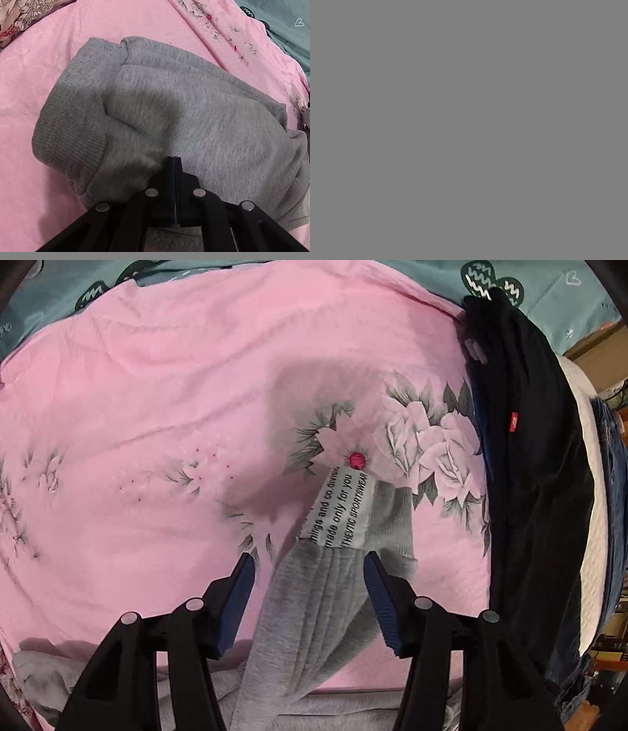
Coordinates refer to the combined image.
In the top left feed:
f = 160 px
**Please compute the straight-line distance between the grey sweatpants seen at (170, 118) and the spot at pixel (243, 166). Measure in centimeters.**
8.1 cm

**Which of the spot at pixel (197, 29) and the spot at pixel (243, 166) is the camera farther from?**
the spot at pixel (197, 29)

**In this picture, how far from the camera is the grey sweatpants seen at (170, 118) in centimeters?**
10.9 cm

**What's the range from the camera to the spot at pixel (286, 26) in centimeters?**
35.0 cm

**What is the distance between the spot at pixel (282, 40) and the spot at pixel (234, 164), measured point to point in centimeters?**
65.7 cm

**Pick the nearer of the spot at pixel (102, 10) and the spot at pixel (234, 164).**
the spot at pixel (234, 164)

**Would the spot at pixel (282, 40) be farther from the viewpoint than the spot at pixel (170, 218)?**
yes

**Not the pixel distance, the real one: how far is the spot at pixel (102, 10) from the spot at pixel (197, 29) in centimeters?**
16.6 cm

